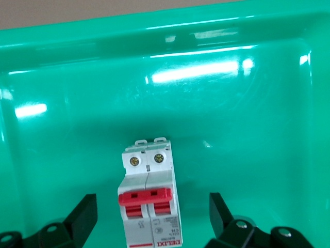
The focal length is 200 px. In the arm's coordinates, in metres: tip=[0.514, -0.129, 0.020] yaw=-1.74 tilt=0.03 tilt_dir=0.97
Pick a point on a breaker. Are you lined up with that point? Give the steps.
Breaker: at (149, 199)
Spot straight below the gripper: (153, 197)
Error right in the image ~ 0.001 m
Error up in the image ~ 0.017 m
Image right, in the arm's axes = (cos(yaw), sin(yaw)) = (cos(-1.74), sin(-1.74)) = (-0.168, -0.986)
Image up, in the arm's axes = (-sin(yaw), cos(yaw)) = (0.986, -0.168)
Move = error right * image right + error up * image up = 0.001 * (-0.168, -0.986) + 0.017 * (0.986, -0.168) = (0.017, -0.004) m
New position = tip + move = (0.514, -0.129) + (0.017, -0.004) = (0.531, -0.133) m
Length of the move = sqrt(0.017**2 + (-0.004)**2) = 0.017 m
Lined up (within 0.02 m)? 0.017 < 0.02, so yes
